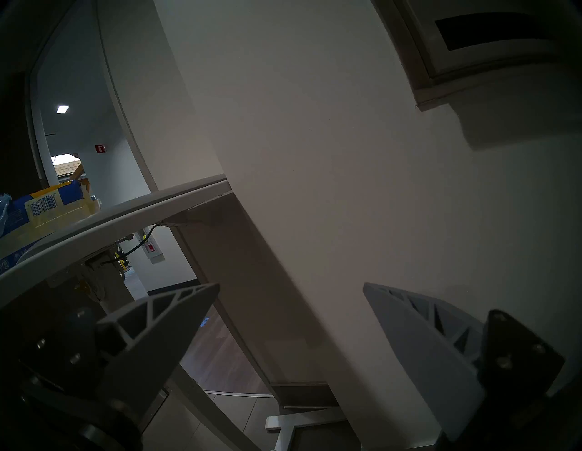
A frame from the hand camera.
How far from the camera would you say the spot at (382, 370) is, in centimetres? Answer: 40.0
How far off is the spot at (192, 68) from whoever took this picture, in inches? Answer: 11.6
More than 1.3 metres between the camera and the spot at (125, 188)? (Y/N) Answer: Y
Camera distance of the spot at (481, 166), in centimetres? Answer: 24.6
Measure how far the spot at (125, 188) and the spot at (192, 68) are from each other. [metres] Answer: 3.415
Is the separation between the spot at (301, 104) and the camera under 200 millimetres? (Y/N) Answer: N
